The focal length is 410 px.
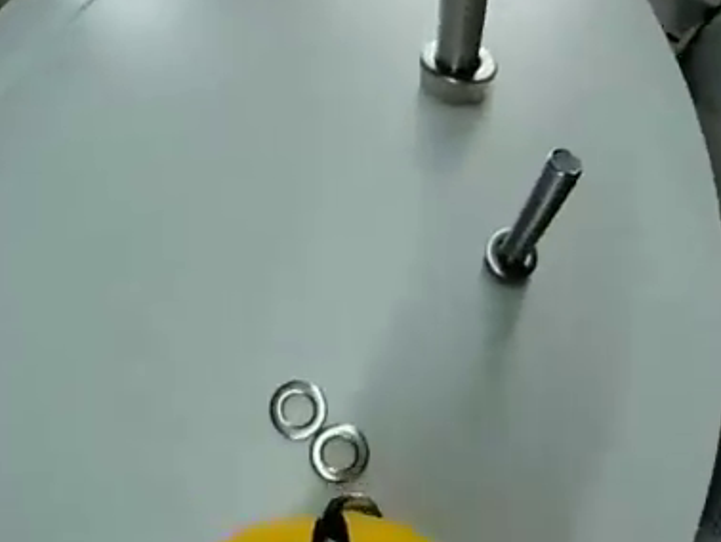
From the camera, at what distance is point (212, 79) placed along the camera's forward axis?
0.20 m

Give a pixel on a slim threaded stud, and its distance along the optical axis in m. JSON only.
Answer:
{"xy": [533, 216], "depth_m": 0.112}

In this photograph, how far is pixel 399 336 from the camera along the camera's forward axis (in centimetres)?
13.7

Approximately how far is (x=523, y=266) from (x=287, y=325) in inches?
3.50

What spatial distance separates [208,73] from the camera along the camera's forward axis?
0.21 metres

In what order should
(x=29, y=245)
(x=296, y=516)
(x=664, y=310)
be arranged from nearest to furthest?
(x=296, y=516)
(x=664, y=310)
(x=29, y=245)

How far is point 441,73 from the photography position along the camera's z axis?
168mm

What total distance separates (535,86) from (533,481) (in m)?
0.19

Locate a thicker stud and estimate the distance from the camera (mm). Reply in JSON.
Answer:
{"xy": [458, 29], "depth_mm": 146}

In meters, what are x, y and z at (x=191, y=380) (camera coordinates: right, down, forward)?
(-0.062, 0.039, 0.134)

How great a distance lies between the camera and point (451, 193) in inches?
6.28

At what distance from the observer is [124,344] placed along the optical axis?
141mm

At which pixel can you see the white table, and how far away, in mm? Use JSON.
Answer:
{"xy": [107, 254], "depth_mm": 160}

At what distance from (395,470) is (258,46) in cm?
23.3

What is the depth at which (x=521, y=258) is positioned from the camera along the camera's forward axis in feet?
0.44

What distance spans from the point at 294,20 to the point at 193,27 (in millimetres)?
77

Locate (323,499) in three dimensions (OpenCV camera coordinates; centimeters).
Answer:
(-1.1, 7.4, 11.6)

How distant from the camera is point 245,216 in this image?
16.1cm

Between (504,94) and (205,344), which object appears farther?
(504,94)

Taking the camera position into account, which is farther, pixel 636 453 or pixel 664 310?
pixel 664 310
